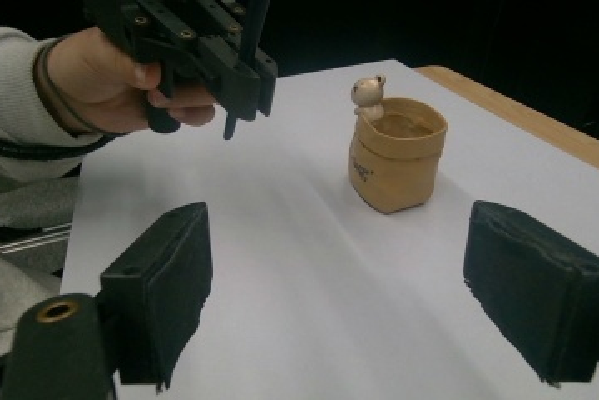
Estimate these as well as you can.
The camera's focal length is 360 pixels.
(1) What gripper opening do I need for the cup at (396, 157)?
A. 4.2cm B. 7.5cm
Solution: B
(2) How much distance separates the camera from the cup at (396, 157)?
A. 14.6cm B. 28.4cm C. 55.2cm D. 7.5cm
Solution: B
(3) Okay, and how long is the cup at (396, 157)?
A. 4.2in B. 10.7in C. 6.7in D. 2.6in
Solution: A
